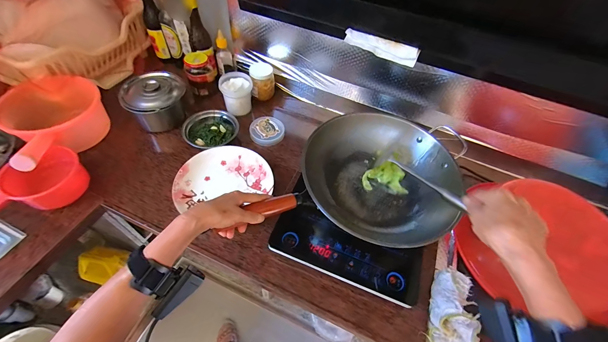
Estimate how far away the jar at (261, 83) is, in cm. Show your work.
Edges: (259, 62), (265, 101)
Physical size: about 12.8 cm
Apparent size = sqrt((265 - 259)^2 + (101 - 62)^2) = 39 px
Focal length: about 260 px
Depth = focal length * physical size / apparent size = 260 * 12.8 / 39 = 85.3 cm
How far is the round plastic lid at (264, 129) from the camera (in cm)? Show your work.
Edges: (249, 131), (285, 131)
Physical size: about 11.0 cm
Apparent size = 285 - 249 = 36 px
Depth = focal length * physical size / apparent size = 260 * 11.0 / 36 = 79.4 cm
